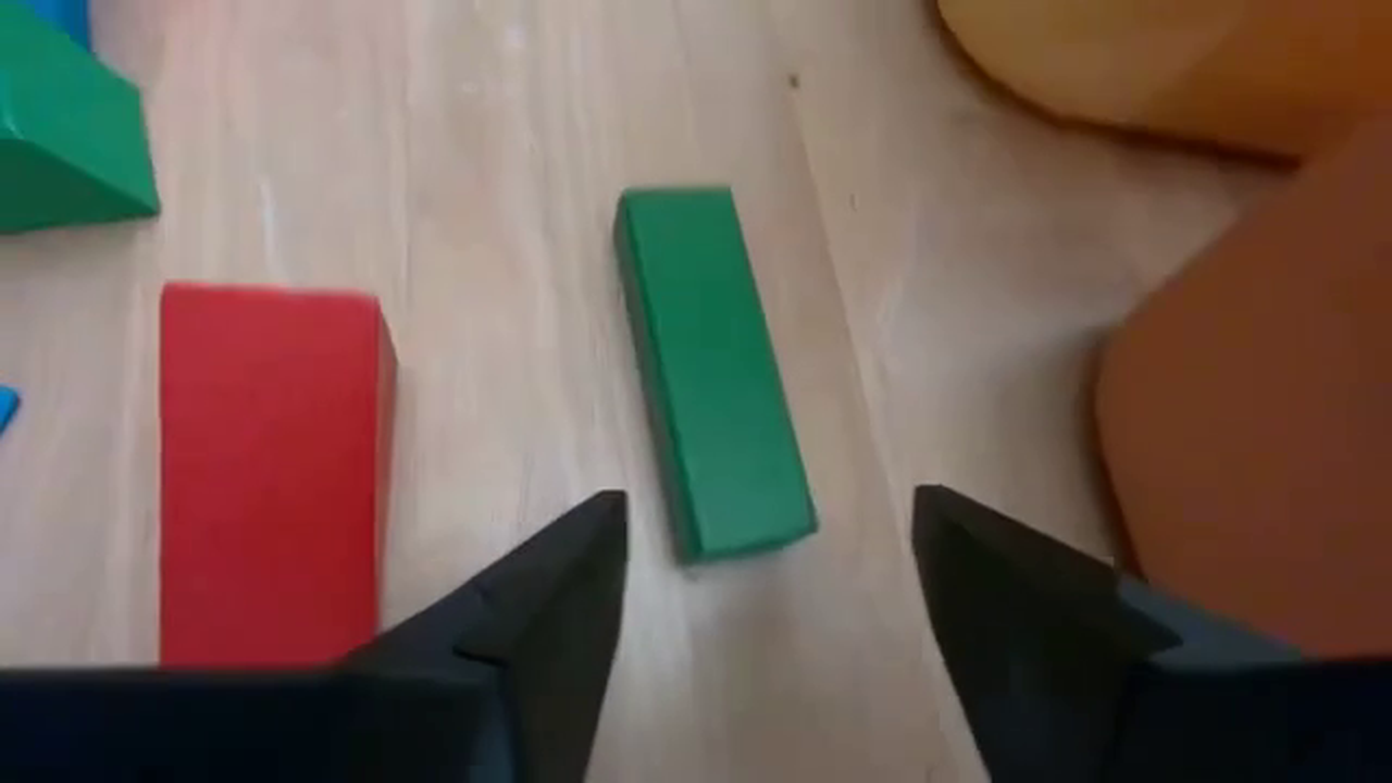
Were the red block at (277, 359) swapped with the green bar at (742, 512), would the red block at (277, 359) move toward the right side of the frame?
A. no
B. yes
B. yes
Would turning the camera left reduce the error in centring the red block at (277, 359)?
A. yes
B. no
A. yes
